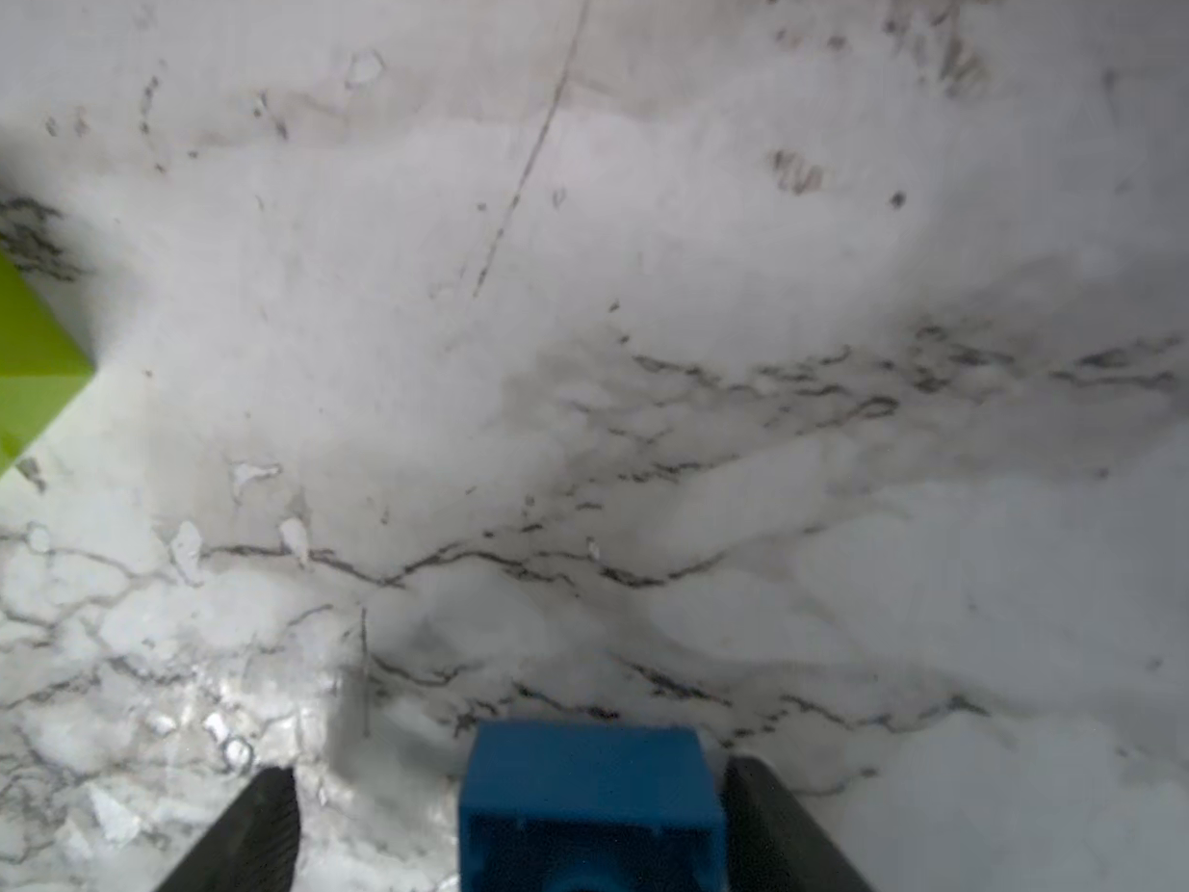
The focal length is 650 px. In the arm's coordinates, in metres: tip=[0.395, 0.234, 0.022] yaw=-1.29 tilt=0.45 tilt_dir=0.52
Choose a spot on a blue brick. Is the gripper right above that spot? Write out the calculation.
Blue brick: at (588, 873)
Where the gripper would land: (508, 810)
Offset right in the image: about 0.011 m
Offset up in the image: about -0.001 m
Image right, in the arm's axes = (cos(yaw), sin(yaw)) = (cos(-1.29), sin(-1.29)) = (0.277, -0.961)
Image up, in the arm's axes = (-sin(yaw), cos(yaw)) = (0.961, 0.277)
Move = offset right * image right + offset up * image up = 0.011 * (0.277, -0.961) + (-0.001) * (0.961, 0.277) = (0.002, -0.011) m
Goal = tip + move = (0.395, 0.234) + (0.002, -0.011) = (0.397, 0.223) m
Length of the move = sqrt(0.002^2 + (-0.011)^2) = 0.011 m
Lined up (within 0.02 m)? 0.011 < 0.02, so yes
